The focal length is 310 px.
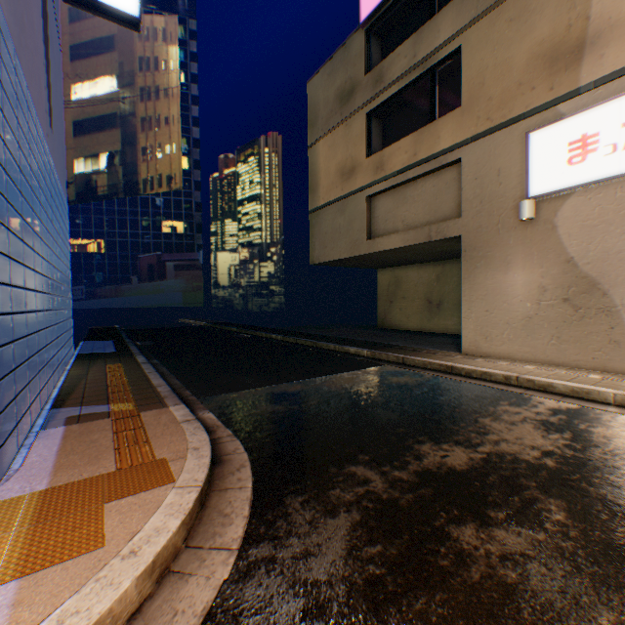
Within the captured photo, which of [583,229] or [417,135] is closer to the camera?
[583,229]

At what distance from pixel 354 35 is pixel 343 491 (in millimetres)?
15195

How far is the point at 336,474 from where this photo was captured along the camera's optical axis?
308 centimetres

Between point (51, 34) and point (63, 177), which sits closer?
point (51, 34)

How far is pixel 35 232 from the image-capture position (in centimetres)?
434

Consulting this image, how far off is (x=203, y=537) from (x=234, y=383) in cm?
449

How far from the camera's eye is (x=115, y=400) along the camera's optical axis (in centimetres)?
486

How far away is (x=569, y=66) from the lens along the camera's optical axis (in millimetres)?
6547

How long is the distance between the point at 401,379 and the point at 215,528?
204 inches

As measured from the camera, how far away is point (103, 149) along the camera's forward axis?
26797mm

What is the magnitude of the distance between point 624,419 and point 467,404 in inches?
77.6

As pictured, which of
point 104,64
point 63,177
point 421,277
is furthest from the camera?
point 104,64

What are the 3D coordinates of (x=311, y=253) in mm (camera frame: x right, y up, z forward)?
(-69, 2798, 14797)

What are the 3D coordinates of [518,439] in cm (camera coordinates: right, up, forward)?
(248, -154, 377)

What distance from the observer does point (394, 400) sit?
532cm

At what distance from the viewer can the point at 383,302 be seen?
672 inches

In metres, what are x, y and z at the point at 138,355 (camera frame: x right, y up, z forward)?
(-5.08, -1.27, 9.11)

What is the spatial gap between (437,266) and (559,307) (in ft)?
25.2

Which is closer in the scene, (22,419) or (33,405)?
(22,419)

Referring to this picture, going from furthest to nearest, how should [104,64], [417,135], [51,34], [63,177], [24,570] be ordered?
[104,64] → [417,135] → [63,177] → [51,34] → [24,570]

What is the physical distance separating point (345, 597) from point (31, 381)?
418 cm

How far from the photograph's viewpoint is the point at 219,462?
3311mm

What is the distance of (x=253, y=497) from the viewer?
273cm
